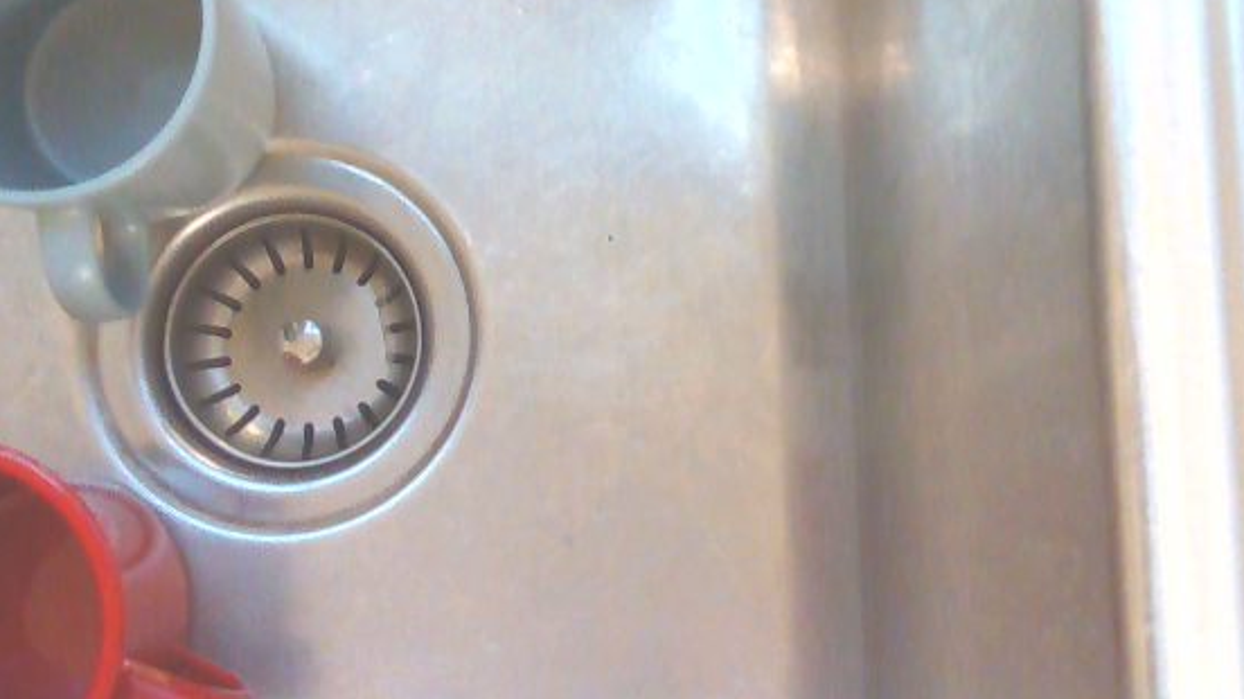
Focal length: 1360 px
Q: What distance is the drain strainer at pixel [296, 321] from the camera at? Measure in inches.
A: 16.0 inches
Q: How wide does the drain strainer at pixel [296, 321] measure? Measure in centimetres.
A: 7.6 centimetres
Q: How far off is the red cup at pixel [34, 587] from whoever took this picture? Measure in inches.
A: 15.1 inches
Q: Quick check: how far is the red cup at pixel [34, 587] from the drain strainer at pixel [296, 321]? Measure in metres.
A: 0.102 metres
